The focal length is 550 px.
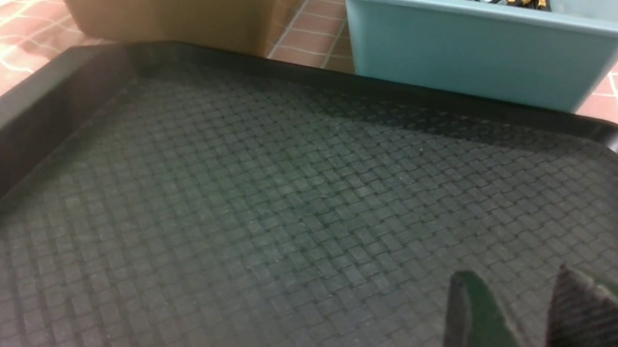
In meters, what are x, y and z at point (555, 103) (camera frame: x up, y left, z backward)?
(0.052, -0.184, -0.404)

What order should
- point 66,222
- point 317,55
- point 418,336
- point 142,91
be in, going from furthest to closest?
point 317,55, point 142,91, point 66,222, point 418,336

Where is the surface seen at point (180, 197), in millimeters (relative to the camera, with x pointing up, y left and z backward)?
(-14, 76, -326)

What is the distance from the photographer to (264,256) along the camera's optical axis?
0.971 feet

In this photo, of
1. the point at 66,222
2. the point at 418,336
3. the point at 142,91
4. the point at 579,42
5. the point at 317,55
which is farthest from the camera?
the point at 317,55

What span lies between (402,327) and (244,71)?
25.3cm

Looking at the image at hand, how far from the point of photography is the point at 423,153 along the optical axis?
0.374m

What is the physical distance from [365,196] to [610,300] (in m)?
0.244

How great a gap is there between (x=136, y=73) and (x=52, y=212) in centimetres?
15.2

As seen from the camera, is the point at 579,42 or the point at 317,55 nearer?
the point at 579,42

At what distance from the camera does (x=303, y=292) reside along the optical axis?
280 mm

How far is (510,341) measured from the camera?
83mm

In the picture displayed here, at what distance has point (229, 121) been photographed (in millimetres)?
389

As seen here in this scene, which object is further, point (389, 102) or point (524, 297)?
point (389, 102)

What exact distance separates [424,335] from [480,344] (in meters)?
0.192

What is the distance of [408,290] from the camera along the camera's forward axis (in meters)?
0.285

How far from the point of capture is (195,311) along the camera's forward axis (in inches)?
10.56

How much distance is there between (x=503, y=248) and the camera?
31.0 centimetres

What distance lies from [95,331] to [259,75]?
243 mm

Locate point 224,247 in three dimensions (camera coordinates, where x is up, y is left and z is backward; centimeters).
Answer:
(-4.1, 4.6, -30.0)

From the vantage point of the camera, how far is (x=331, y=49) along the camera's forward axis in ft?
1.604

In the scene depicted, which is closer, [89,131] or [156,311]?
[156,311]

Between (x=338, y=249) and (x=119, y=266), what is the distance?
0.115 m
